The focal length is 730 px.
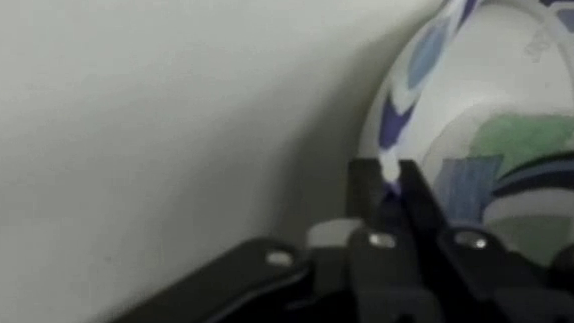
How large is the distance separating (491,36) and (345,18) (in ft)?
0.163

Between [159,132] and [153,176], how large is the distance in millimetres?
10

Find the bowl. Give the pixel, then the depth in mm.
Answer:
(537, 40), 217 mm

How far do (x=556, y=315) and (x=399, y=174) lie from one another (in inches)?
2.44

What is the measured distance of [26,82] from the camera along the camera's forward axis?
142 millimetres

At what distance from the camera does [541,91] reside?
22.3cm

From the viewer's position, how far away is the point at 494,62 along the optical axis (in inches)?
8.36

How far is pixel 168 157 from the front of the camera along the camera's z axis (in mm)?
165

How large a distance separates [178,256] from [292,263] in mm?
60

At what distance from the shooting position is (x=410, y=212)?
143mm

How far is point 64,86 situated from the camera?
0.147m

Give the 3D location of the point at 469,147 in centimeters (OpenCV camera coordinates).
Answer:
(4.7, -0.4, 19.5)

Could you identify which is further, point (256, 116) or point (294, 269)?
point (256, 116)

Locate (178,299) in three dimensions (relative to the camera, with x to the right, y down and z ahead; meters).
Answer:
(-0.016, 0.020, 0.109)

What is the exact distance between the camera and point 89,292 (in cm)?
16.2

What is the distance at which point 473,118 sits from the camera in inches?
8.07

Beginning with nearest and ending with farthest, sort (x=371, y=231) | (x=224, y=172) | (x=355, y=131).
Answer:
(x=371, y=231) → (x=224, y=172) → (x=355, y=131)

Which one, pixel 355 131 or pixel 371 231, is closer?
pixel 371 231
